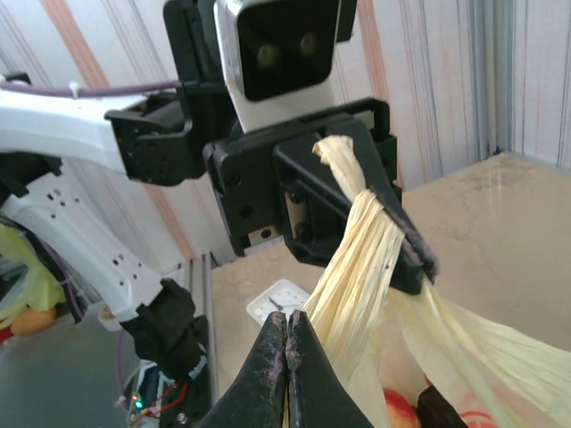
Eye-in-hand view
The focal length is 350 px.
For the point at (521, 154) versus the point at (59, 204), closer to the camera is the point at (59, 204).
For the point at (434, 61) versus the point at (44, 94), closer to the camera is the point at (44, 94).
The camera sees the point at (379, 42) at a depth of 71 centimeters.
